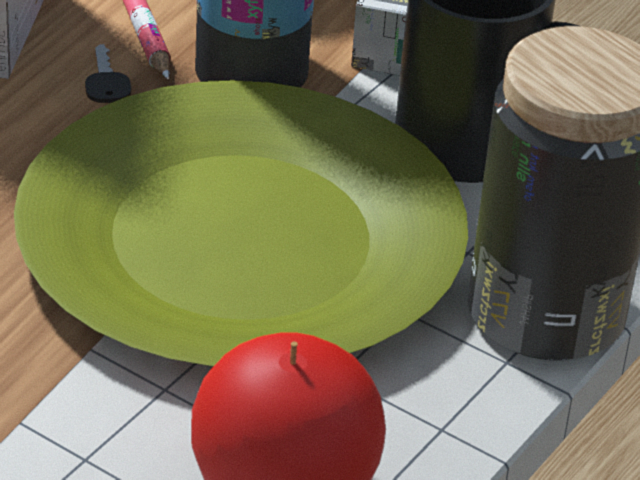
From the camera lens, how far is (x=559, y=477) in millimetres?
2162

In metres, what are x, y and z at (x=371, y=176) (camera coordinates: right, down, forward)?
(0.025, -0.031, 1.082)

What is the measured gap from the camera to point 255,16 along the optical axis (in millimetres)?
1106

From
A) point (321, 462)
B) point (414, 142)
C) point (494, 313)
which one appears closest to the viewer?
point (321, 462)

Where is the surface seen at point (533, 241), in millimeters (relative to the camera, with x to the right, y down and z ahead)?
(92, 1, 954)

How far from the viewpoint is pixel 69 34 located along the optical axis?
1.18 meters

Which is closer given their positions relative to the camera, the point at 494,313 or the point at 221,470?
the point at 221,470

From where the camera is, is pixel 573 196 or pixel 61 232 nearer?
pixel 573 196

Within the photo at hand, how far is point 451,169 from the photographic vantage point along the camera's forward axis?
3.593 feet

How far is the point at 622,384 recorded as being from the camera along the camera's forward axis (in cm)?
227.1

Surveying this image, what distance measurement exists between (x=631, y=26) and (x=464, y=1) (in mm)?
1711

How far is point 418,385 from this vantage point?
98.3cm

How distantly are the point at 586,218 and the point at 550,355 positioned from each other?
0.08m

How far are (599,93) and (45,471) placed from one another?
282mm

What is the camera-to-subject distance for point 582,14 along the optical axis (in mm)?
2800

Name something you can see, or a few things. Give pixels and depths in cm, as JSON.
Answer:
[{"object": "plate", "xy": [239, 220], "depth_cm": 105.8}]

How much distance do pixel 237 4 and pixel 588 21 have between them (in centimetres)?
173.5

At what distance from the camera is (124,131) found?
1.09 m
